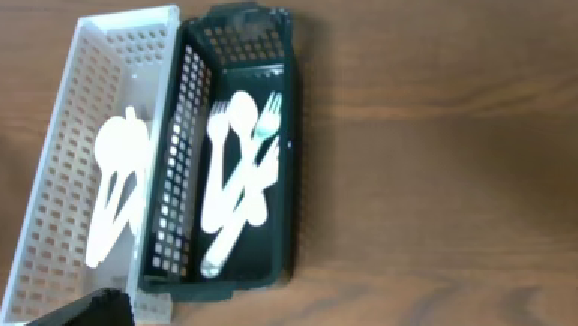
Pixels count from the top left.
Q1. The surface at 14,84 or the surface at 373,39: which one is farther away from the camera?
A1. That's the surface at 14,84.

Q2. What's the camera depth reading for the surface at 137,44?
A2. Its depth is about 60.2cm.

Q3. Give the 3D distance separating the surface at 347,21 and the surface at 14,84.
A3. The distance is about 45.4cm.

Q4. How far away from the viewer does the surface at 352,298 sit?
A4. Its depth is about 46.4cm.

